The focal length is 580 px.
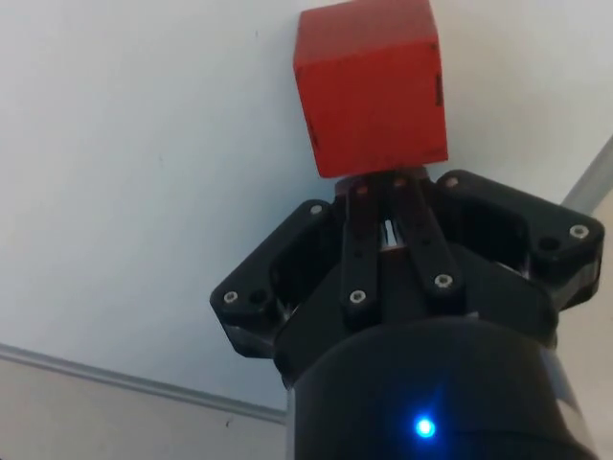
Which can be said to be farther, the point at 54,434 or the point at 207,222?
the point at 54,434

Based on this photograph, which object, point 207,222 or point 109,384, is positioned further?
point 109,384

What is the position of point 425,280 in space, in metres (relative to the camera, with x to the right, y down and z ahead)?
(0.027, 0.009, 0.135)

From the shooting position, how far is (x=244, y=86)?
269 mm

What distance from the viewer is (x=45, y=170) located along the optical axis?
307mm

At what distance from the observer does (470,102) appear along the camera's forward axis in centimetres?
24.8

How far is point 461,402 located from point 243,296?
7.3cm

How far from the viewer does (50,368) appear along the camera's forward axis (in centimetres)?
42.5

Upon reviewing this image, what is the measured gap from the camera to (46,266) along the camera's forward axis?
0.355 m

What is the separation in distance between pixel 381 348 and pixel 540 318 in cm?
3.8

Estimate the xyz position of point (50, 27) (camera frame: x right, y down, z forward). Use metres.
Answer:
(-0.112, -0.092, 0.255)

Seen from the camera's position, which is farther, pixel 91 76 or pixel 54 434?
pixel 54 434

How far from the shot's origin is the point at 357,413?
106mm

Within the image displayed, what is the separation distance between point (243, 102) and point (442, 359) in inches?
7.63

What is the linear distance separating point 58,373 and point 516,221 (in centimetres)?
37.1

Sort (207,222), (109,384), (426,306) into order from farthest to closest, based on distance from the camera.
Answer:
(109,384) → (207,222) → (426,306)

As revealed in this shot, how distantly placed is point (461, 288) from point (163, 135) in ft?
0.656

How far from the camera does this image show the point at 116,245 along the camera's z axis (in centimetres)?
34.0

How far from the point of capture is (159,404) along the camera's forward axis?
0.452 meters

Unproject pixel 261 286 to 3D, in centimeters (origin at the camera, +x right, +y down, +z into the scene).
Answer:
(-1.3, 1.3, 16.1)

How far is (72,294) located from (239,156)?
0.516 feet

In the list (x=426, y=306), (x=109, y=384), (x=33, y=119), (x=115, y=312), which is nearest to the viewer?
(x=426, y=306)

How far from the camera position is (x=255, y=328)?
0.523ft
